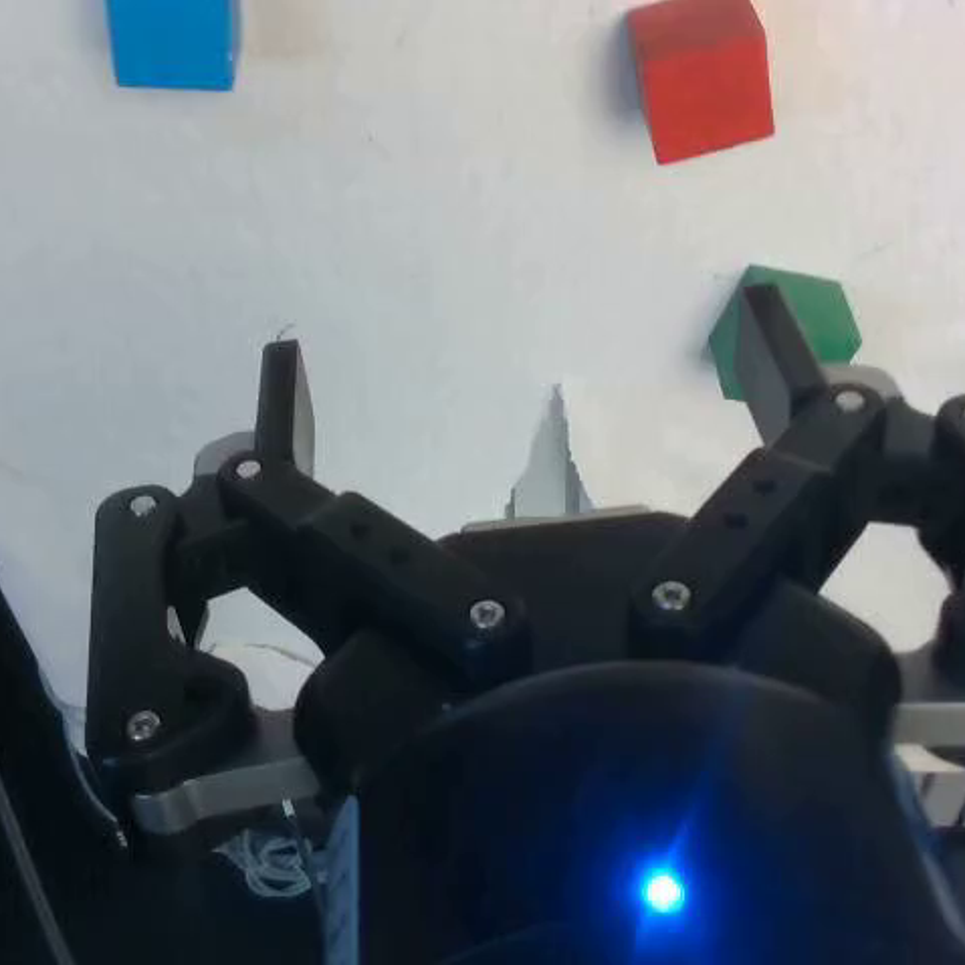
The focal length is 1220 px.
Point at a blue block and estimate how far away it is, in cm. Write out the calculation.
Position in the image: (172, 41)
Opposite edges: (112, 44), (237, 44)
Span in the image = 237 - 112 = 125 px
Real span: about 5.0 cm
Distance = focal length * real span / span in the image = 1220 * 5.0 / 125 = 48.8 cm
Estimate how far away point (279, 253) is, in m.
0.627
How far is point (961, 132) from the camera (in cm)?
56.6
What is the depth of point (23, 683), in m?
1.245
